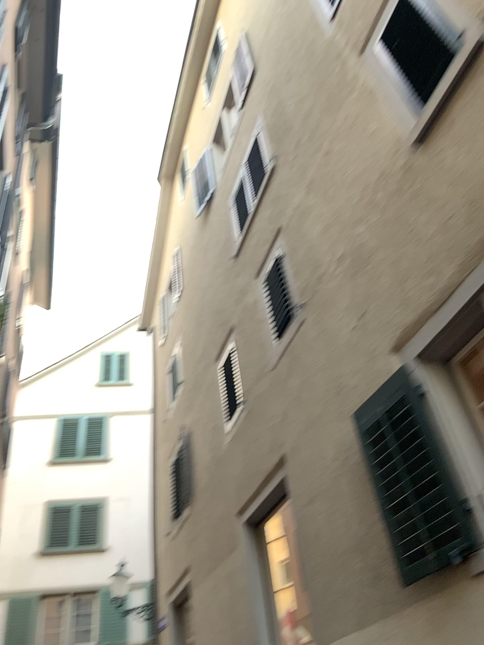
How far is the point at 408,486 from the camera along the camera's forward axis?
387cm

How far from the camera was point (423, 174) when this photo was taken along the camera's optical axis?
14.0 feet

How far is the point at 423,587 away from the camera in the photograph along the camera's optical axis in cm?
374

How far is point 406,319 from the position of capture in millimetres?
4273

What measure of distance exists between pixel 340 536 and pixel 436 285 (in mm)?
2399

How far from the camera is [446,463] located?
12.0 feet

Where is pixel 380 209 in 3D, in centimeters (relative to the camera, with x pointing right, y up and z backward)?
(121, 98, -475)

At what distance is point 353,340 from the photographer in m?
4.92

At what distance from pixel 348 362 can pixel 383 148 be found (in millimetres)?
1950

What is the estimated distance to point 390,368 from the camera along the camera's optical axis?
438 cm

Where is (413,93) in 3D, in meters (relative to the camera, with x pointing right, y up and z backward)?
(1.43, 1.91, -4.53)

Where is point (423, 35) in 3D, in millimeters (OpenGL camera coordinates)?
(1469, 2325, -4406)

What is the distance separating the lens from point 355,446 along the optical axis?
15.5 ft

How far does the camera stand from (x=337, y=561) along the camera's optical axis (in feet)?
15.9
